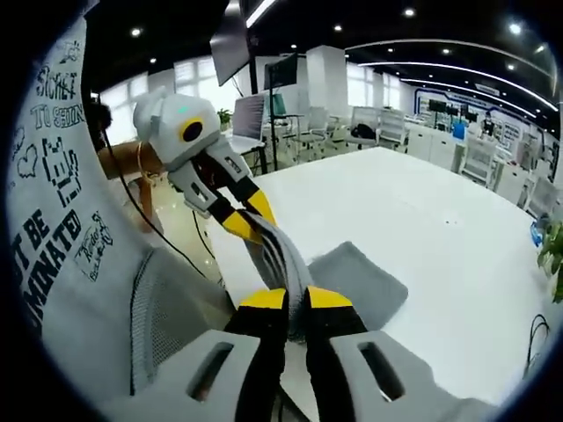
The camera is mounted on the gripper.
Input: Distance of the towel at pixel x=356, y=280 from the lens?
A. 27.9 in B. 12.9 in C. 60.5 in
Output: B
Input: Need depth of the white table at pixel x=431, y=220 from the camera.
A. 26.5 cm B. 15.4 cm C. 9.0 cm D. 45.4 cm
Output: D
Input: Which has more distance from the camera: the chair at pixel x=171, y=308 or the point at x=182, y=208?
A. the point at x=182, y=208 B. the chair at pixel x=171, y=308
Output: A
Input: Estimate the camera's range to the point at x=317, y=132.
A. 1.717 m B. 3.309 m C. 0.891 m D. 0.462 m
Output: B
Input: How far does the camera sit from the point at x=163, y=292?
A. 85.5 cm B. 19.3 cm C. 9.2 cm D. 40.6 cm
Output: B
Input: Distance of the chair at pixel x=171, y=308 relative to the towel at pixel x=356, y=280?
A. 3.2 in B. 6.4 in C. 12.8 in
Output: C
